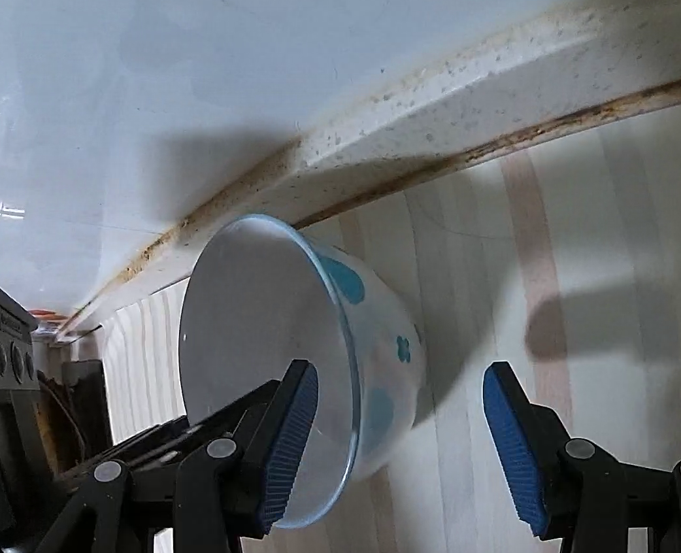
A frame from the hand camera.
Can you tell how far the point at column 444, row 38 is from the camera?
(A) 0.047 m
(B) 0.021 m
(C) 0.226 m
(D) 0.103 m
(D) 0.103 m
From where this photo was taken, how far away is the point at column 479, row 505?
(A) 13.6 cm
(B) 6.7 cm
(A) 13.6 cm
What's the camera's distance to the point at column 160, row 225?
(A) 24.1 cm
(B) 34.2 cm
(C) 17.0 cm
(A) 24.1 cm
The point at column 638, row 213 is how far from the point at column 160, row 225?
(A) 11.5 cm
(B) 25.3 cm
(B) 25.3 cm
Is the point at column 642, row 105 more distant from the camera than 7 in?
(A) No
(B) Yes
(A) No
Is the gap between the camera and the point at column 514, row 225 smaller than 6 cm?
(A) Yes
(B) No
(B) No
